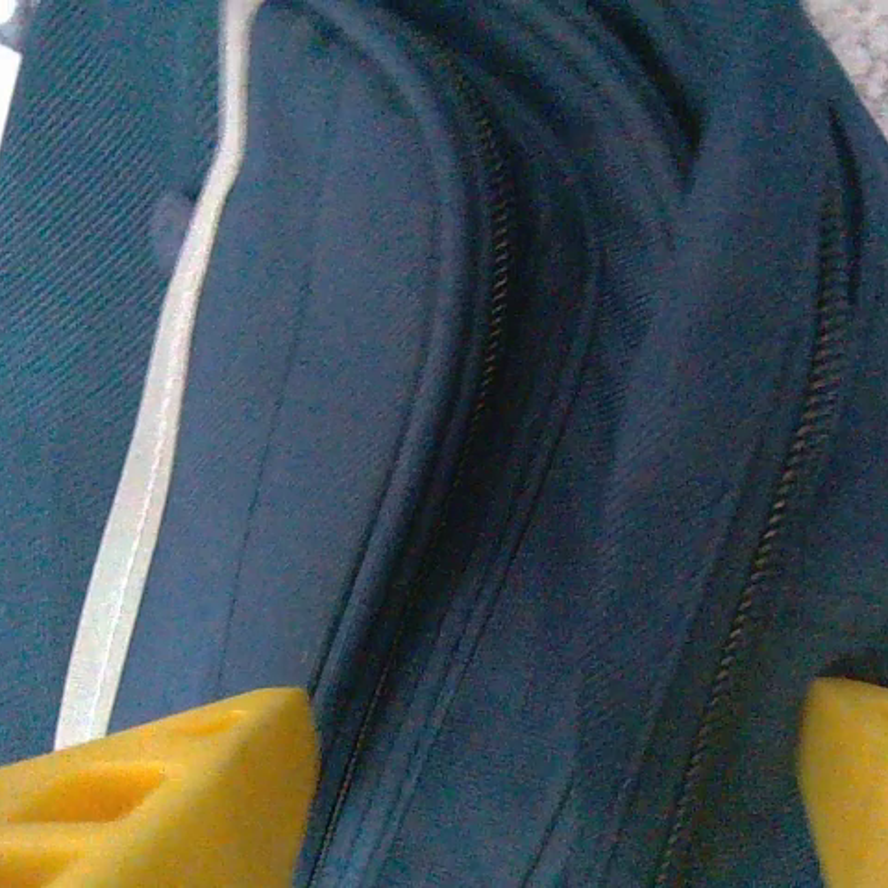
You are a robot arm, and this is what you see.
### In this picture, the zippered seams @ (766, 555) is left of the gripper or right?
right

### Q: Based on the wrist camera image, which vertical direction must the end effector shift to point directly at the zippered seams @ (766, 555)?
up

